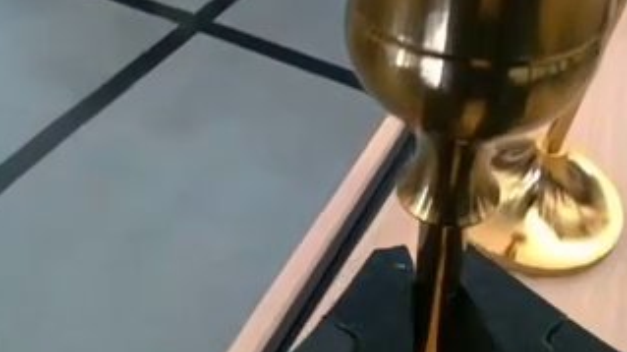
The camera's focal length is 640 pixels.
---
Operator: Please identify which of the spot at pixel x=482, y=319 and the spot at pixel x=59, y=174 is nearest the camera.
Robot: The spot at pixel x=482, y=319 is closest.
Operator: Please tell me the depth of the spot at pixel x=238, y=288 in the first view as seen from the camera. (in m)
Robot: Looks like 1.37 metres.
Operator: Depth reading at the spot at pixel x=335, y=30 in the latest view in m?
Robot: 2.01 metres, roughly.
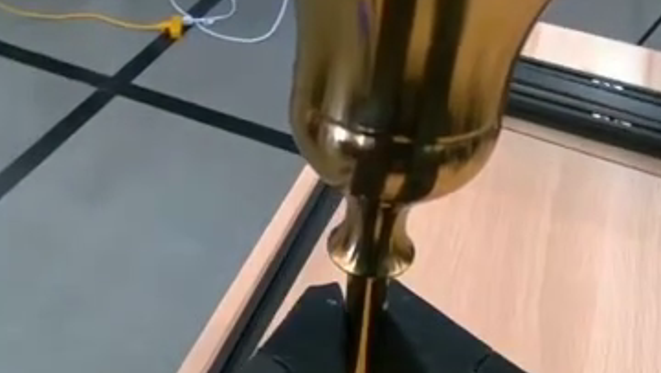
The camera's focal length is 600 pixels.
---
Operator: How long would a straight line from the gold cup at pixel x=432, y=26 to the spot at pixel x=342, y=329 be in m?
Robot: 0.04 metres or so.
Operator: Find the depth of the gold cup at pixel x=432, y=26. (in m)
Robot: The depth is 0.07 metres.
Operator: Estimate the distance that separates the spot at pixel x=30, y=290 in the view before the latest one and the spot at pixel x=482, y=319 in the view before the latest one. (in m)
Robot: Close to 1.44 metres.
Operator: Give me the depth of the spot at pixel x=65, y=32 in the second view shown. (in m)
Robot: Maybe 2.07 metres.
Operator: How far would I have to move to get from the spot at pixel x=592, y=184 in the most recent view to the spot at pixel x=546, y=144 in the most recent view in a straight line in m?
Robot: Around 0.03 metres.
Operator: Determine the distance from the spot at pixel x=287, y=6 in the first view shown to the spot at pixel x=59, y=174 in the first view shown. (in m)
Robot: I get 0.92 metres.
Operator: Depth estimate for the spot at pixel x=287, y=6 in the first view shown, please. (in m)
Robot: It's about 2.10 metres away.
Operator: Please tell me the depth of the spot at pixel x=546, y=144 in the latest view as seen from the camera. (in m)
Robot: It's about 0.29 metres away.
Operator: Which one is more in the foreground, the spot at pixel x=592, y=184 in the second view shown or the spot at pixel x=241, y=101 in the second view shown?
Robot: Should be the spot at pixel x=592, y=184 in the second view shown.
